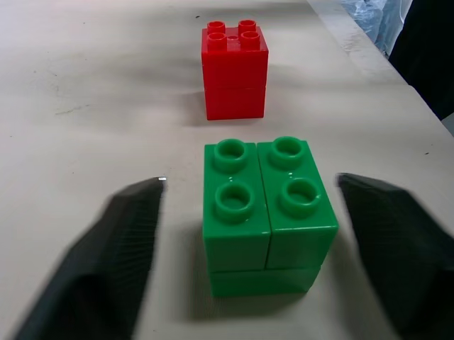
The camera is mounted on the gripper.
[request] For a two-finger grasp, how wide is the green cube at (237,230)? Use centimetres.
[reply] 1.6 centimetres
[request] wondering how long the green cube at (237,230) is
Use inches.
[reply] 1.5 inches
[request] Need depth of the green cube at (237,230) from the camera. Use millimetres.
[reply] 69 millimetres
